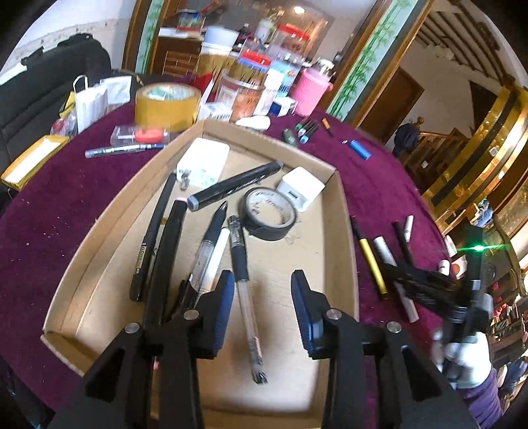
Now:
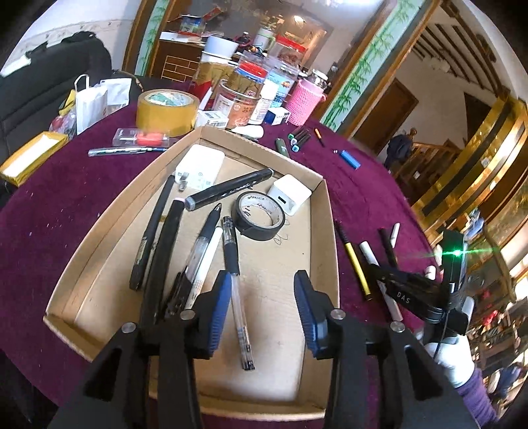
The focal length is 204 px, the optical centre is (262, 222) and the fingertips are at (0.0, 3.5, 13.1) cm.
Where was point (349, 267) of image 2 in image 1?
[364, 265]
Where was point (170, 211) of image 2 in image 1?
[172, 212]
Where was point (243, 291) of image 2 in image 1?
[253, 297]
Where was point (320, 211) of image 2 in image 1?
[334, 205]
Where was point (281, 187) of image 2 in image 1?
[291, 182]
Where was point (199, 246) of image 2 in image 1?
[204, 250]
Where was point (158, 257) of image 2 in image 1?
[160, 264]
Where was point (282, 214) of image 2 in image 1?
[293, 211]
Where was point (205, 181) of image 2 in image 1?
[209, 178]
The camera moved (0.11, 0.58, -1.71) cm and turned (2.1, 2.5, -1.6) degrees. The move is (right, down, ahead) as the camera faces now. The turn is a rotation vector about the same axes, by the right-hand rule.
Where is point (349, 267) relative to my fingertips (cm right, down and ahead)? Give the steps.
In image 1: (364, 265)
Lens distortion: too large to triangulate
Depth by eye ≈ 26.2 cm
Right of the camera ≈ 12.2 cm
Down from the camera ≈ 6.3 cm
Offset = (right, down, depth) - fingertips = (12.2, 6.3, 26.2) - (0.0, 3.5, 13.1) = (12.2, 2.8, 13.1) cm
Between the fingers? no
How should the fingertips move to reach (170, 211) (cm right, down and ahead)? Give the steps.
In image 1: (172, 212)
Lens distortion: too large to triangulate
Depth by eye ≈ 18.1 cm
Right of the camera ≈ -8.8 cm
Down from the camera ≈ -1.0 cm
Offset = (right, down, depth) - fingertips = (-8.8, -1.0, 18.1) - (0.0, 3.5, 13.1) = (-8.8, -4.5, 5.0) cm
Between the fingers? no
